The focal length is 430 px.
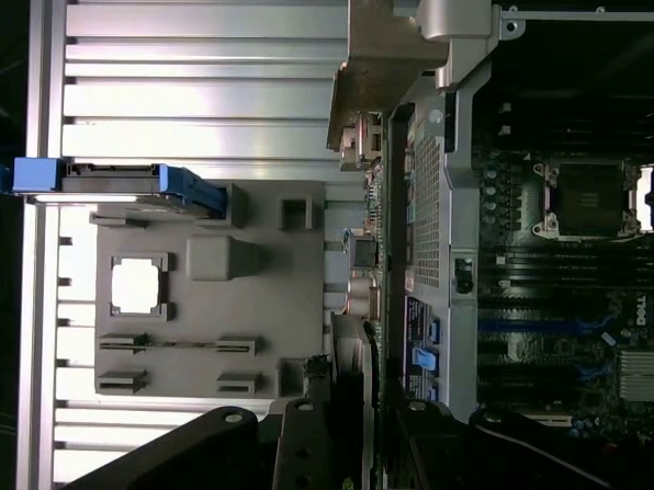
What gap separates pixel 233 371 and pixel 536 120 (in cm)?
36.4

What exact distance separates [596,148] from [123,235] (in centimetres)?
45.0

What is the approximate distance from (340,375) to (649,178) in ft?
1.268

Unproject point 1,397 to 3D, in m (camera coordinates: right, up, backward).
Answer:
(-0.985, -0.462, -1.293)

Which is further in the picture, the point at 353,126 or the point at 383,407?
the point at 353,126

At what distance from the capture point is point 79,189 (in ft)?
0.876

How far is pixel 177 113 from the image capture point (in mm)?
425

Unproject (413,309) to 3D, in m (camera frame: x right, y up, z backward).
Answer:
(0.079, -0.059, -0.396)

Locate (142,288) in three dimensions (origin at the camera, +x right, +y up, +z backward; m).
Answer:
(-0.171, -0.041, -0.398)

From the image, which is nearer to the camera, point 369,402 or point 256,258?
point 369,402

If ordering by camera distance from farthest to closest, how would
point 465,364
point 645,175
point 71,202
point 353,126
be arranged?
point 645,175 > point 71,202 > point 465,364 > point 353,126

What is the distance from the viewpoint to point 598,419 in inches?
15.17

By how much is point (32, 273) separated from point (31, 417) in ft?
0.466

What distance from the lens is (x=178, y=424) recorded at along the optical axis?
0.415 meters

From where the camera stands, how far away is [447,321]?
248 millimetres

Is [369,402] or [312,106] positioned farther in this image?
[312,106]

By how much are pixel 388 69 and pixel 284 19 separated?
0.359 metres

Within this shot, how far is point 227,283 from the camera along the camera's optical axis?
41.2cm

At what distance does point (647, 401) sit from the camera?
384mm

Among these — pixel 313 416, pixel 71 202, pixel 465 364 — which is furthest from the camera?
pixel 71 202

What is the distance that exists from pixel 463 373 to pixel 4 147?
1.547 metres

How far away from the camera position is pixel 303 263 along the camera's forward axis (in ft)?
1.352

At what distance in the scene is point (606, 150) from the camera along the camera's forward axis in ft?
1.278
